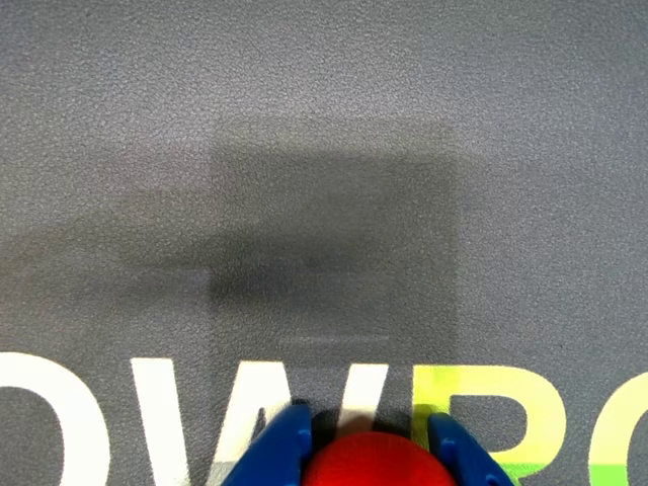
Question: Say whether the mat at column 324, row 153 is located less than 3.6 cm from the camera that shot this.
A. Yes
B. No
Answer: B

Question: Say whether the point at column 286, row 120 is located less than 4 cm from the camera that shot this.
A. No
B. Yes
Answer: A

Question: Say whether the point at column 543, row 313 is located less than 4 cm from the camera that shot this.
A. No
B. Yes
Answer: A

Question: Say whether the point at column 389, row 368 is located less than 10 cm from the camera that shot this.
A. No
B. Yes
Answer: B

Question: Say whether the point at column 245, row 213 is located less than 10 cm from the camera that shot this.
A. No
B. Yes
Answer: B

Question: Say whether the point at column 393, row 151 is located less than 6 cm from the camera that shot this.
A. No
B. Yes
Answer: A

